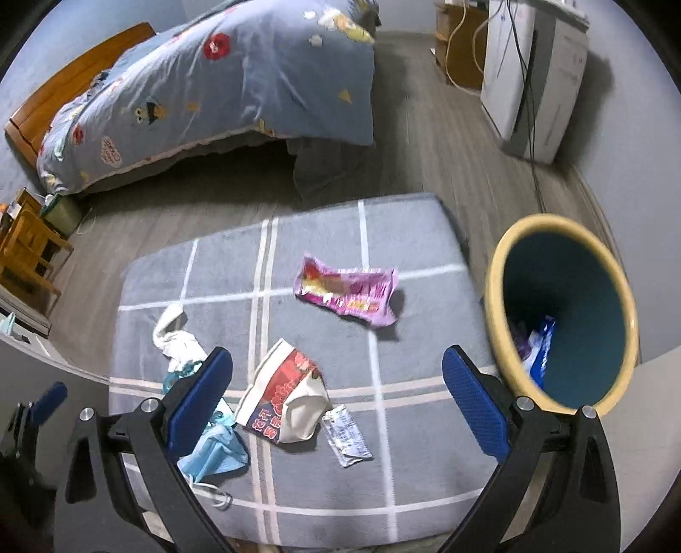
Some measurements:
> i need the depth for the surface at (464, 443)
19.0 centimetres.
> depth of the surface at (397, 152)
74.0 centimetres.
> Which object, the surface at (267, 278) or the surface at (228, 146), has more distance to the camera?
The surface at (228, 146).
